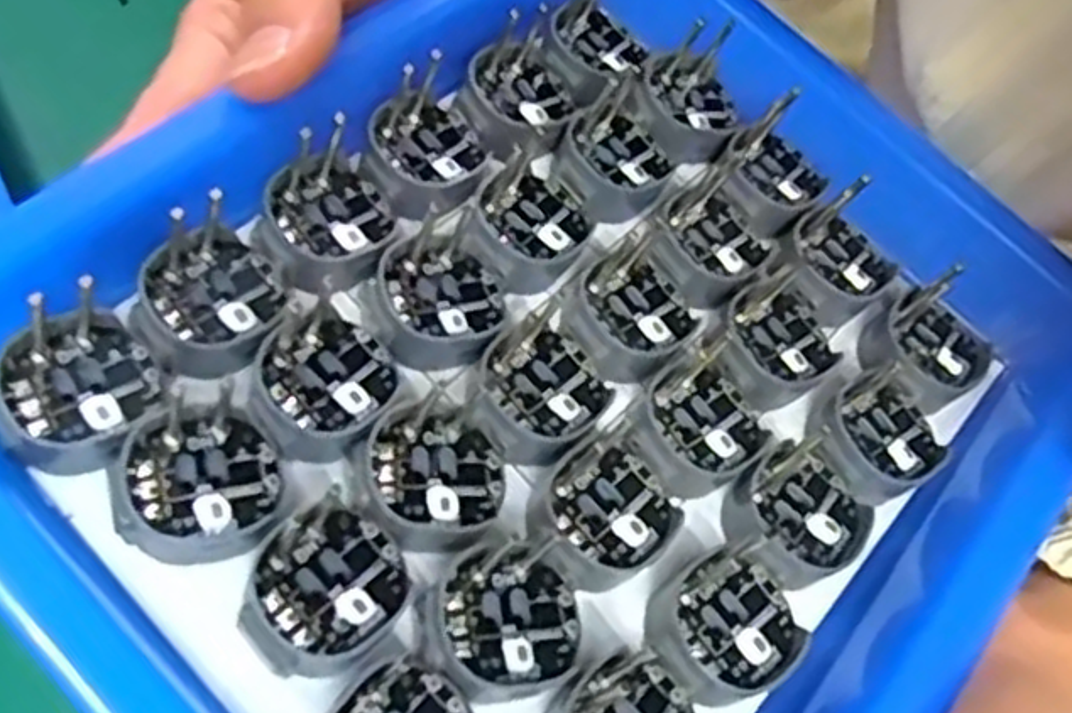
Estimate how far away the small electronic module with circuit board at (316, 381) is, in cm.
20.3
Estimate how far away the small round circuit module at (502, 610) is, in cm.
19.2
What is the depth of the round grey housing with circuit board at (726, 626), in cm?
20.0
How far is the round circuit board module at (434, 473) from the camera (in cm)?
19.9
